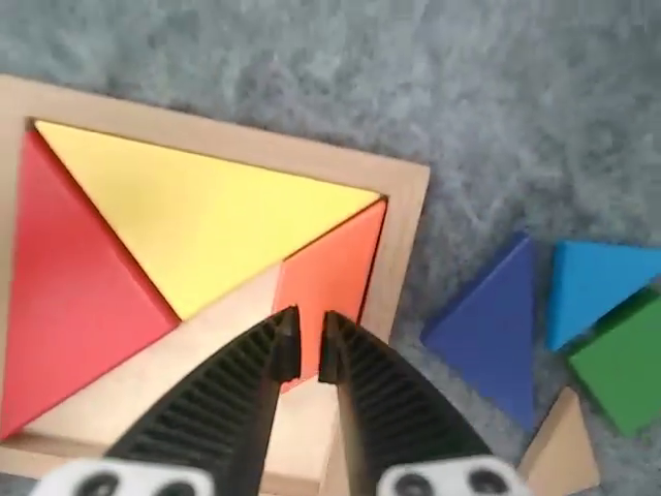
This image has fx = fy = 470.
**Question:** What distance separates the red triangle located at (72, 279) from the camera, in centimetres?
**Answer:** Roughly 13.9 cm.

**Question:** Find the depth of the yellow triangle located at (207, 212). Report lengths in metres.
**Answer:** It's about 0.136 m away.

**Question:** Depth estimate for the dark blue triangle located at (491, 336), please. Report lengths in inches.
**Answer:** I'd say 5.8 in.

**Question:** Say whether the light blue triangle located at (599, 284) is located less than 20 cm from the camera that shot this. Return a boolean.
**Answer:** True

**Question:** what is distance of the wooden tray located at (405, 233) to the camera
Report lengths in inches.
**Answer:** I'd estimate 5.4 in.

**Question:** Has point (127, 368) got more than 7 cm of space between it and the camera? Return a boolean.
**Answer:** True

